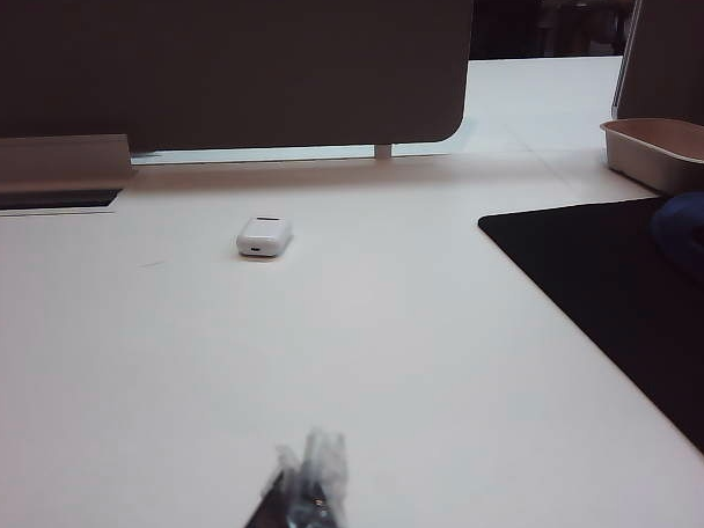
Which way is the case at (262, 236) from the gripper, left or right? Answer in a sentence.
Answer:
To grasp the case at (262, 236), the jaws have to slide left.
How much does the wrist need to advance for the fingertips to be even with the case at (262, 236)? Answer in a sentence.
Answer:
Moving straight along its axis, the tool tip reaches the level of the case at (262, 236) after 35.4 centimetres.
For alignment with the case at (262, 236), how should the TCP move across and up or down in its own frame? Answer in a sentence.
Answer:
To line the gripper up with the case at (262, 236) in its own frame, it should move 7.5 centimetres left and 13.9 centimetres down.
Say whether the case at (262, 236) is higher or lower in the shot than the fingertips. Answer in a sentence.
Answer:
In the shot, the case at (262, 236) appears higher than the fingertips.
